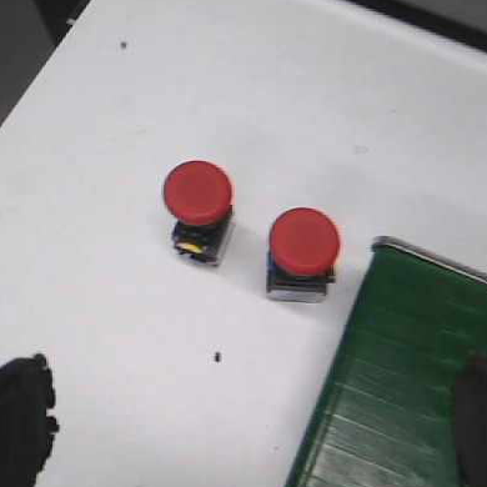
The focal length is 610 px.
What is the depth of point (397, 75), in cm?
44.2
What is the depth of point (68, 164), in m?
0.416
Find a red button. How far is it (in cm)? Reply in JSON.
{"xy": [304, 237], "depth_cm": 31.9}
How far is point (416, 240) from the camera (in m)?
0.399
